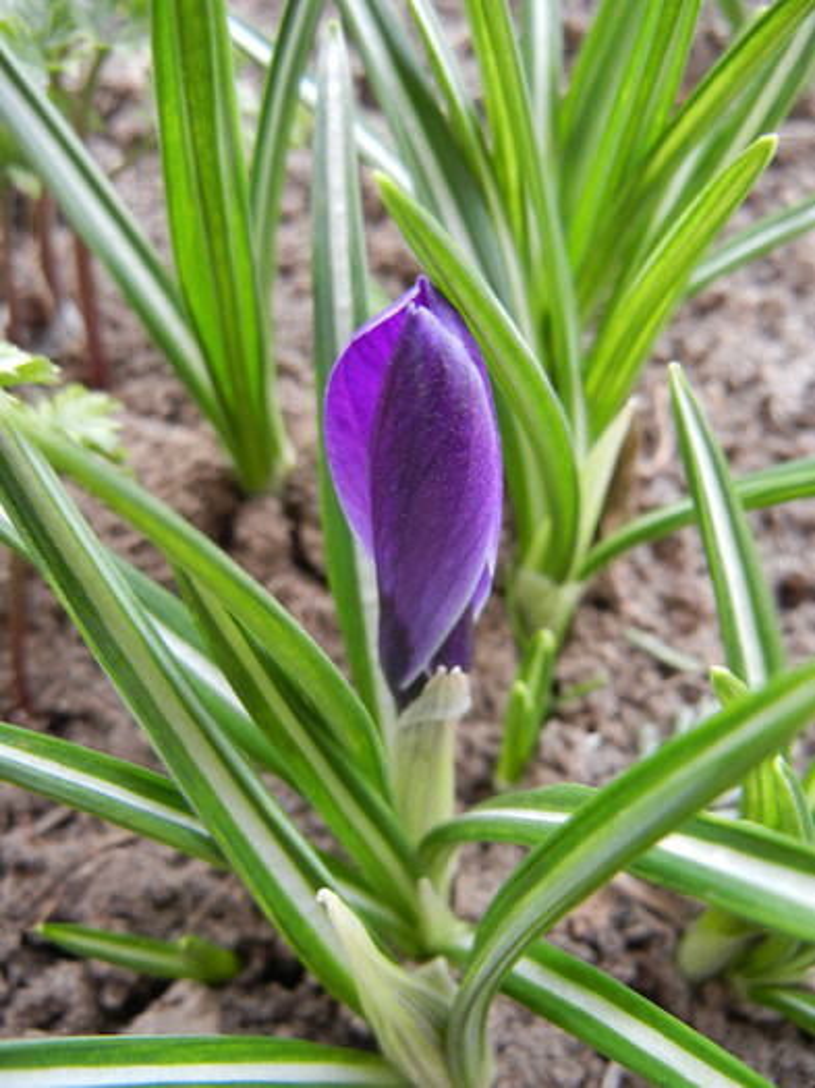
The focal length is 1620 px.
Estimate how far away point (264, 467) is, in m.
0.21
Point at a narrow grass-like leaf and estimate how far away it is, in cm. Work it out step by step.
Pixel: (330, 345)
Edges: (330, 27), (386, 730)
Span in pixels = √((386 - 330)² + (730 - 27)²) = 705 px
Real span ≈ 7.5 cm
Distance from the camera = focal length × real span / span in pixels = 1620 × 7.5 / 705 = 17.2 cm
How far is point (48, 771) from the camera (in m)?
0.15
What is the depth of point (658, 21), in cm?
17.5
